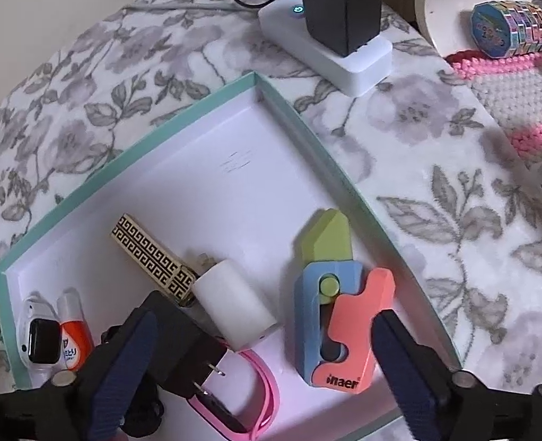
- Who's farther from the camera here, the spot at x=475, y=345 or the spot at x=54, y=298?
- The spot at x=54, y=298.
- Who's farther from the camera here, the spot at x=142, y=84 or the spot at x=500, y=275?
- The spot at x=142, y=84.
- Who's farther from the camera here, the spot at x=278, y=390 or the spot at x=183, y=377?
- The spot at x=278, y=390.
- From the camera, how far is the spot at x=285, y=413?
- 6.8in.
